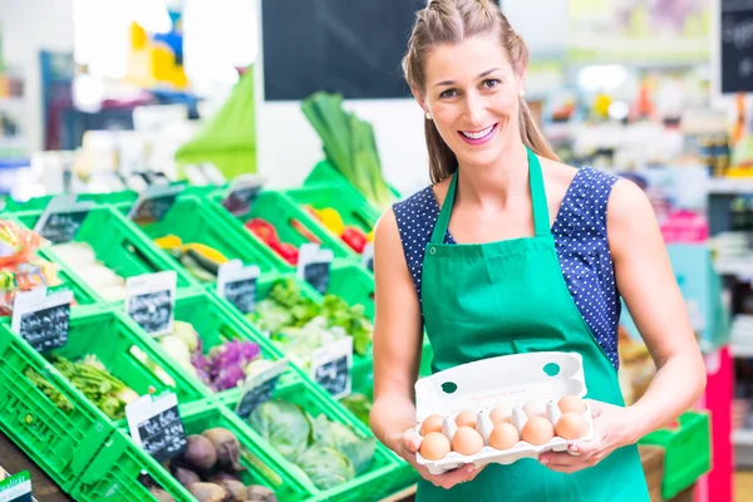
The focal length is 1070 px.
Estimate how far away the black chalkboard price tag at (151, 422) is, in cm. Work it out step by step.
Edge pixels: (148, 394), (163, 462)
Physical size ≈ 15.8 cm
Size in the image = sqrt((163 - 148)^2 + (462 - 394)^2) = 70 px
Distance = focal length * physical size / size in the image = 1070 * 15.8 / 70 = 241.5 cm
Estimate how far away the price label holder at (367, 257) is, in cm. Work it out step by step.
Edge pixels: (371, 241), (370, 272)
Physical size ≈ 11.5 cm
Size in the image = sqrt((371 - 370)^2 + (272 - 241)^2) = 31 px
Distance = focal length * physical size / size in the image = 1070 * 11.5 / 31 = 396.9 cm
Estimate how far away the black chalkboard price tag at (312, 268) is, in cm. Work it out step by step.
Edge pixels: (317, 244), (318, 291)
Physical size ≈ 16.1 cm
Size in the image = sqrt((318 - 317)^2 + (291 - 244)^2) = 47 px
Distance = focal length * physical size / size in the image = 1070 * 16.1 / 47 = 366.5 cm
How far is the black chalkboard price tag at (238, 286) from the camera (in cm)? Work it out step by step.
Edge pixels: (240, 260), (240, 311)
Physical size ≈ 15.8 cm
Size in the image = 311 - 260 = 51 px
Distance = focal length * physical size / size in the image = 1070 * 15.8 / 51 = 331.5 cm
